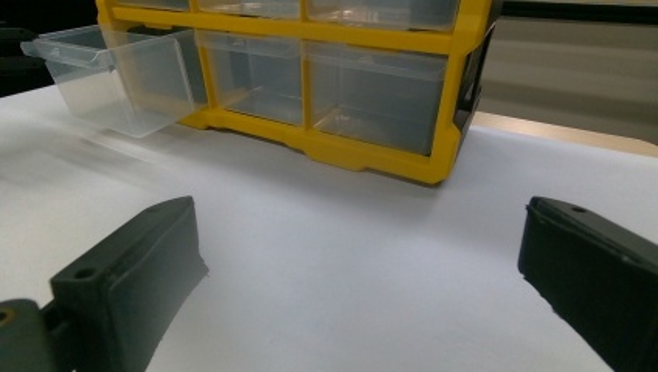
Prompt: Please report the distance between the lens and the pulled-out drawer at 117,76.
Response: Roughly 28.0 cm

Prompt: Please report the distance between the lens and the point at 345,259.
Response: Roughly 22.1 cm

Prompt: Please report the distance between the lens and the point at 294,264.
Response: Roughly 21.8 cm

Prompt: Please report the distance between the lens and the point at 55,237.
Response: Roughly 23.9 cm

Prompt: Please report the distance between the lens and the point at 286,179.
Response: Roughly 29.8 cm

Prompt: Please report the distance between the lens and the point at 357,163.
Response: Roughly 30.2 cm

